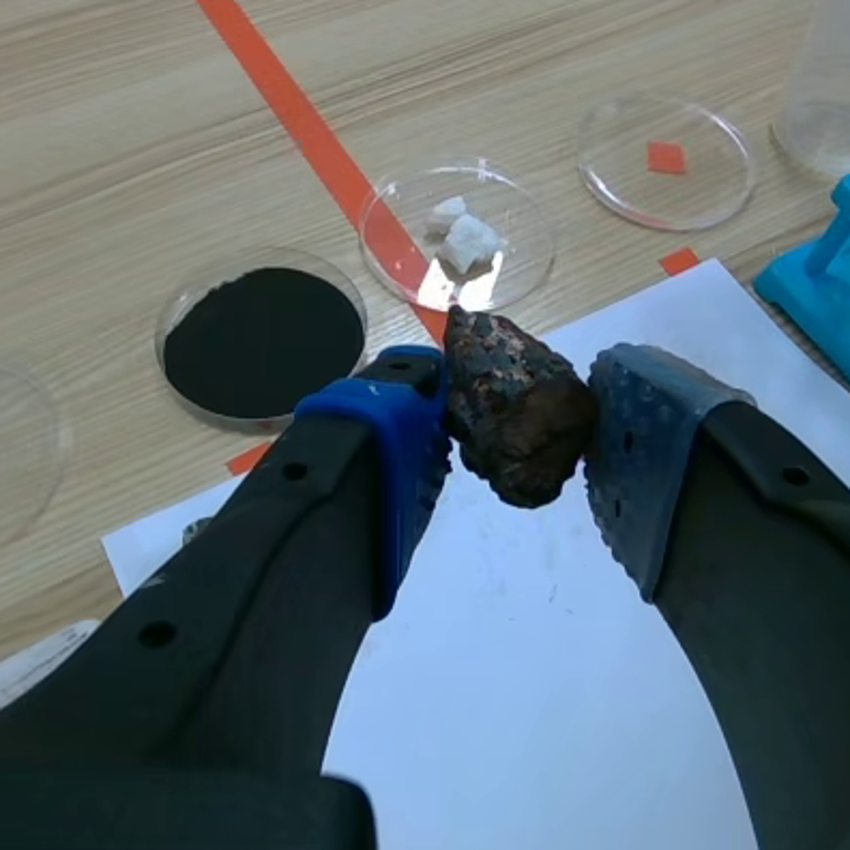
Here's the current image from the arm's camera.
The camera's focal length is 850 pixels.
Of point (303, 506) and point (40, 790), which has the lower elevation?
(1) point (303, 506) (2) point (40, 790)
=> 1
